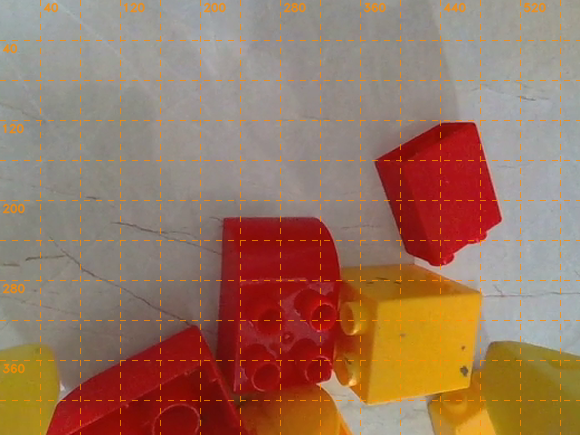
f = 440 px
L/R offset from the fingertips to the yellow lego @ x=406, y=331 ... 4.0 cm to the right
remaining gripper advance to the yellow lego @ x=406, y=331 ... 2.8 cm
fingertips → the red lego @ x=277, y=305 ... 2.7 cm
